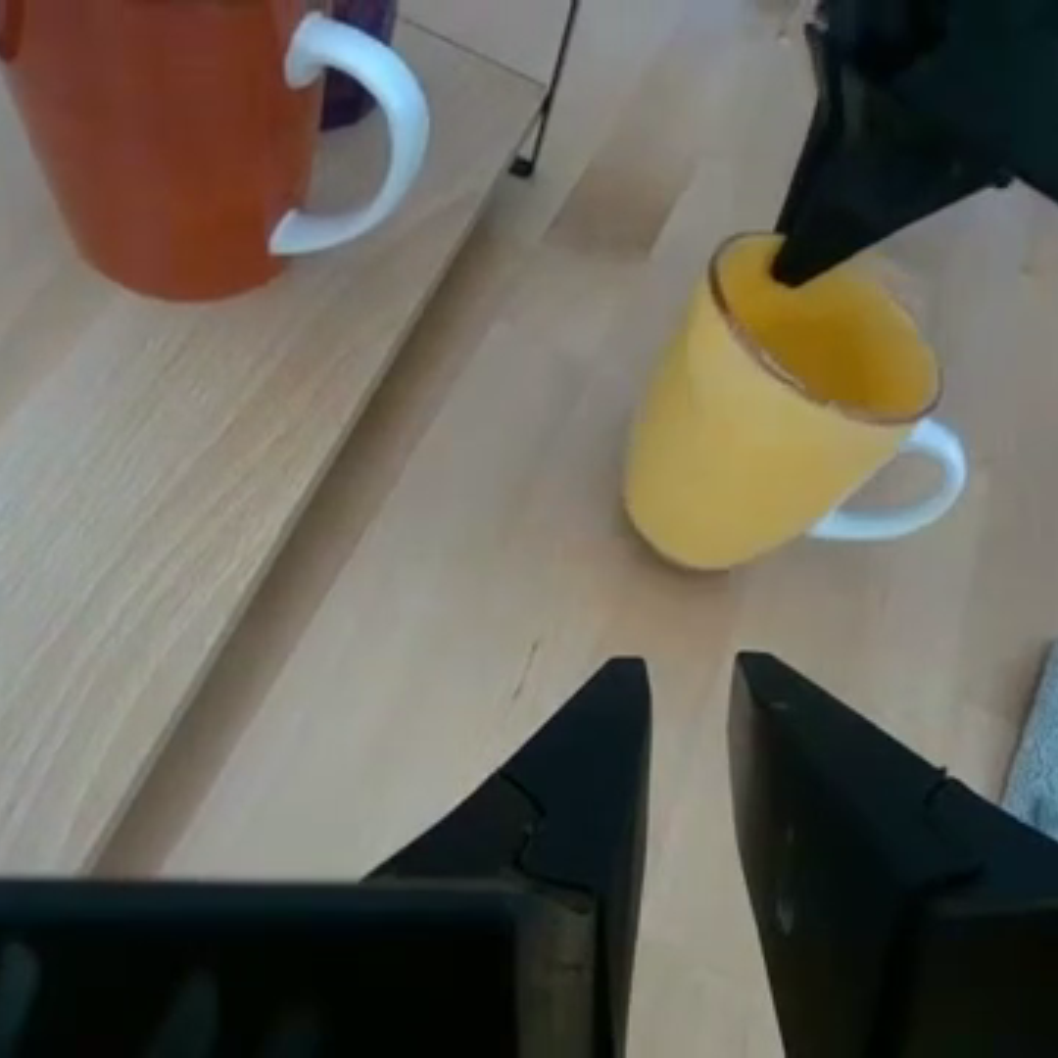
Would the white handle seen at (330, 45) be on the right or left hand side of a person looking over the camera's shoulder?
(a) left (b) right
(a) left
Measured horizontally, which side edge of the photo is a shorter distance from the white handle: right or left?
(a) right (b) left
(b) left
